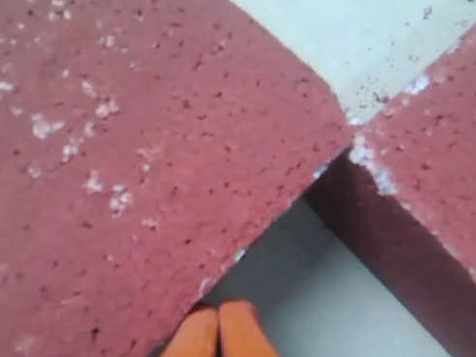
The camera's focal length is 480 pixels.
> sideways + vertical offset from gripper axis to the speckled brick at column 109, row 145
2.7cm left, 4.6cm up
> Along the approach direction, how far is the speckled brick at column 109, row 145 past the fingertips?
1.1cm
